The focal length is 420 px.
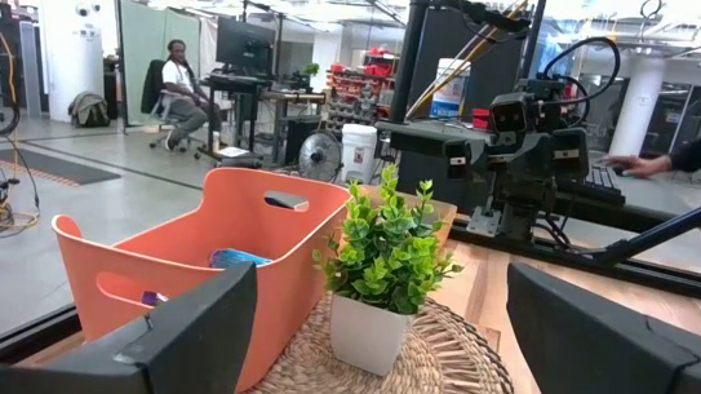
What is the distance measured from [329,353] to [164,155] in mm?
3620

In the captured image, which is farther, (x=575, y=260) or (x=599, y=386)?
(x=575, y=260)

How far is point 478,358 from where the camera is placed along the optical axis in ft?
1.120

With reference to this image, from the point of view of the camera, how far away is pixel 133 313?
0.293 m

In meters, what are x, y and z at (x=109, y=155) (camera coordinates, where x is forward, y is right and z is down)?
(3.432, -2.008, -0.343)

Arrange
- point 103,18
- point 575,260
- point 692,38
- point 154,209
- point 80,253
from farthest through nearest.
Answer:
point 103,18
point 692,38
point 154,209
point 575,260
point 80,253

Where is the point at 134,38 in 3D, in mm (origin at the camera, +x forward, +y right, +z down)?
(4189, -2177, -1602)

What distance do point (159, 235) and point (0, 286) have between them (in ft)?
6.139

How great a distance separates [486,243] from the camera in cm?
60.8

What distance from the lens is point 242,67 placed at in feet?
10.698

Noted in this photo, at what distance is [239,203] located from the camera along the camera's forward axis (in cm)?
53.3

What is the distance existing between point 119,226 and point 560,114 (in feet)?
7.620

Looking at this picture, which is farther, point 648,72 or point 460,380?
point 648,72

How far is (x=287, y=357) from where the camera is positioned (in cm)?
32.6

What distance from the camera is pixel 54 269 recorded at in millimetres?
1881

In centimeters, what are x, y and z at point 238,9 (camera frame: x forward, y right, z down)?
(434.3, -116.7, -194.1)

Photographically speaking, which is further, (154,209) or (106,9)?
(106,9)

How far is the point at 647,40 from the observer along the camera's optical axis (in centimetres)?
352.5

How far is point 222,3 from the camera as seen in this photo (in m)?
4.326

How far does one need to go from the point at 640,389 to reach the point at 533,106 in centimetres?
50.4

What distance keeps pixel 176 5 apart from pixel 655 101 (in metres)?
4.623

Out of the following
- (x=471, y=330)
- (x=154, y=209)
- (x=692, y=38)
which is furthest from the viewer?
(x=692, y=38)

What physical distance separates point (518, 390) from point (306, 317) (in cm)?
18.1
